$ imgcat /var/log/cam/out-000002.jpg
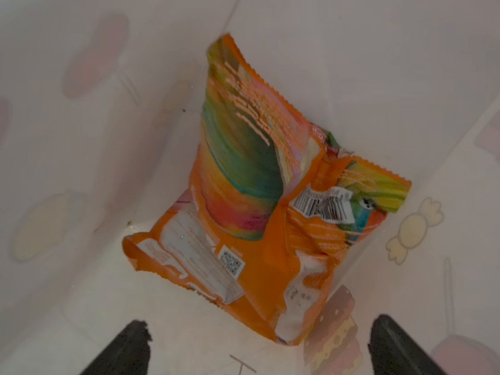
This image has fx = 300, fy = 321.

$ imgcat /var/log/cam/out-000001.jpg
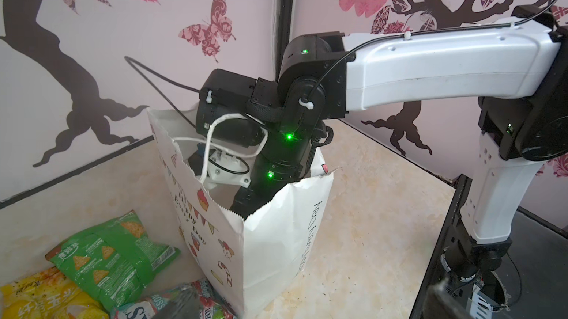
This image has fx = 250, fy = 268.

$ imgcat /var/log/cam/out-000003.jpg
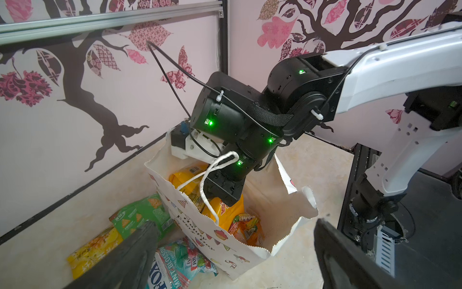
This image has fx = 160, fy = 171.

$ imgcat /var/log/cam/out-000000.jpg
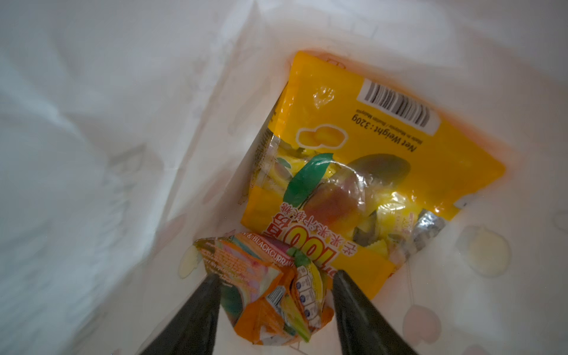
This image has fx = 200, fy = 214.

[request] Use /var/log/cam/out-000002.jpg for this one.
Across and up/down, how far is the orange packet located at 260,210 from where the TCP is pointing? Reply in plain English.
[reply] Just 0.002 metres to the right and 0.010 metres up.
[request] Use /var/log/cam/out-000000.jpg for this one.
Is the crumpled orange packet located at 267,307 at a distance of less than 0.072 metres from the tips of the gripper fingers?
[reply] No
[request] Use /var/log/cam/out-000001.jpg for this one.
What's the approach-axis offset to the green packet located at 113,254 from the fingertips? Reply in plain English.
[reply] About 0.230 metres along the axis.
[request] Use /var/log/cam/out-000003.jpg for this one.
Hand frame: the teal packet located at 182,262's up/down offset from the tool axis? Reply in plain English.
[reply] A correction of 0.298 metres down.
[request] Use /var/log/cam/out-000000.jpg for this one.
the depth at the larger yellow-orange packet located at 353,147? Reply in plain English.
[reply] I'd say 0.137 metres.
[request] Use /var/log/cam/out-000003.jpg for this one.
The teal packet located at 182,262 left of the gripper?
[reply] Yes
